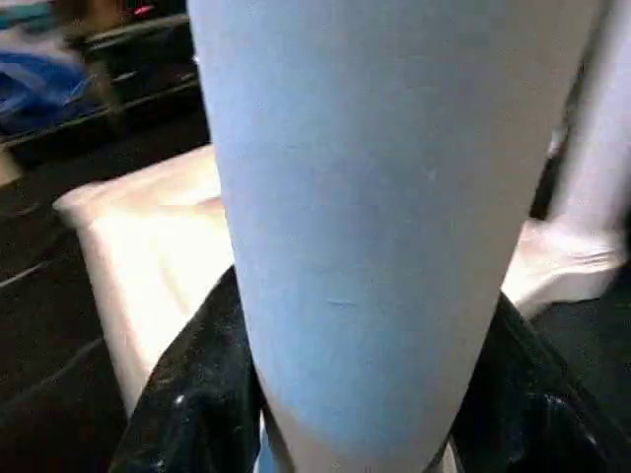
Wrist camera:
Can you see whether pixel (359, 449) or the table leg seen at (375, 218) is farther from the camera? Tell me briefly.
It would be pixel (359, 449).
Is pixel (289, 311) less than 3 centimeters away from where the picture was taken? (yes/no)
No.
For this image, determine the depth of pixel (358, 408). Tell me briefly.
Somewhere near 6.8 centimeters.
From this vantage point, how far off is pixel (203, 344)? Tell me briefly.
I'd estimate 7.0 centimeters.
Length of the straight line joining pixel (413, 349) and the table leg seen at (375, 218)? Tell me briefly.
Around 2.5 centimeters, point to point.
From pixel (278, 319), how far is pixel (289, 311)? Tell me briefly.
Close to 0.3 centimeters.
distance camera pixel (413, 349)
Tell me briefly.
Roughly 6.2 centimeters from the viewpoint.
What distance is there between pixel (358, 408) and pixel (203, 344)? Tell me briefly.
Approximately 3.0 centimeters.
